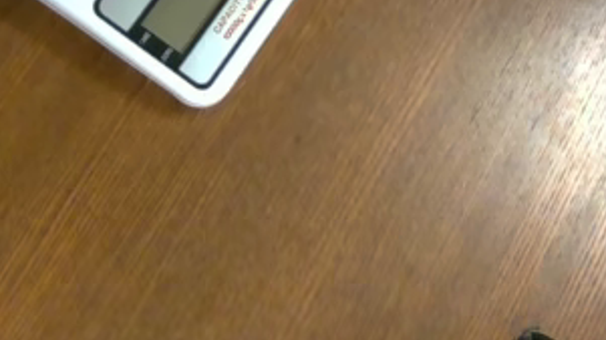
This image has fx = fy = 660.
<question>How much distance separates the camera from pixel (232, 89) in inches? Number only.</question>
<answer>10.8</answer>
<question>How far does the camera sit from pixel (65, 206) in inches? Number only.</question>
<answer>10.0</answer>
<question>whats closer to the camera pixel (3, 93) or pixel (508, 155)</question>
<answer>pixel (3, 93)</answer>
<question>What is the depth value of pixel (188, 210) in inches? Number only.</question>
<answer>10.4</answer>
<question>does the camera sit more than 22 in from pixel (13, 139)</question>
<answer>No</answer>
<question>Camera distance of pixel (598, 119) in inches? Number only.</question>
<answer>12.1</answer>
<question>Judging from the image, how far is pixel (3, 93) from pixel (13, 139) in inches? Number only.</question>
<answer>0.8</answer>
